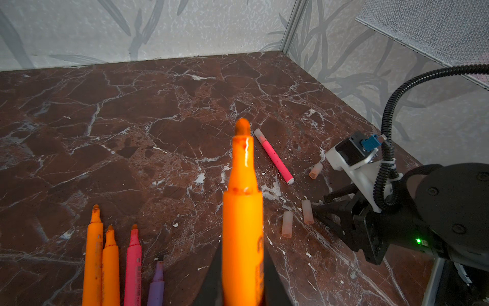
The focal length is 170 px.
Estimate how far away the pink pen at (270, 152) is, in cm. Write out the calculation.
Real span ≈ 13.4 cm
Opposite edges: (255, 130), (292, 183)
Apparent span = √((292 - 255)² + (183 - 130)²) = 65 px
Distance from the camera = focal length · real span / apparent span = 170 · 13.4 / 65 = 35.0 cm
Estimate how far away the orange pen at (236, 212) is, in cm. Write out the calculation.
Real span ≈ 1.5 cm
Opposite edges: (222, 212), (262, 212)
Apparent span = 262 - 222 = 40 px
Distance from the camera = focal length · real span / apparent span = 170 · 1.5 / 40 = 6.4 cm
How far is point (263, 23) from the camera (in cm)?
64.5
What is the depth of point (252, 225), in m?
0.062
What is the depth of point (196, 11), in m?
0.492
